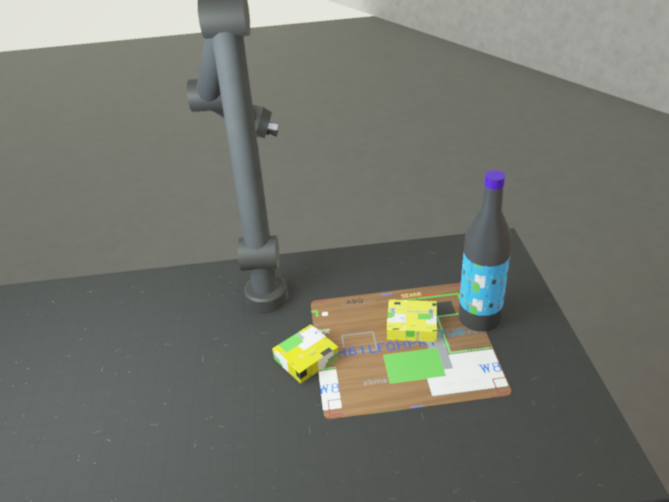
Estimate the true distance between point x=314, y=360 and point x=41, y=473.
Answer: 44.9 cm
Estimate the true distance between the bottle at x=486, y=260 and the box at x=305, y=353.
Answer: 34.0 cm
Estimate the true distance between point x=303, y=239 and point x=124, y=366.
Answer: 168.7 cm
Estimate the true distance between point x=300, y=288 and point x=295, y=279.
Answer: 2.9 cm
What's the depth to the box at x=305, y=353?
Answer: 104.9 cm
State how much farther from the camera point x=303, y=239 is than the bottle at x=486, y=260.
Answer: 174.0 cm
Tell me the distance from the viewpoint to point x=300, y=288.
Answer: 122.9 cm
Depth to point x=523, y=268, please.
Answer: 123.4 cm
